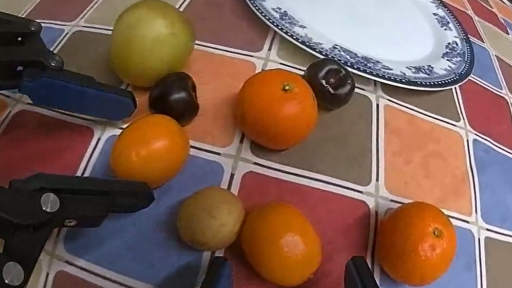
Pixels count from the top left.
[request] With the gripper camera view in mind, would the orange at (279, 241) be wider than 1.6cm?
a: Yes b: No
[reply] a: Yes
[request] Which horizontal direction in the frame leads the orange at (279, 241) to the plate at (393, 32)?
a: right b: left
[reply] a: right
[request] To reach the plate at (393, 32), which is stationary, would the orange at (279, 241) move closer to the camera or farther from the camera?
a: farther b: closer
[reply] a: farther
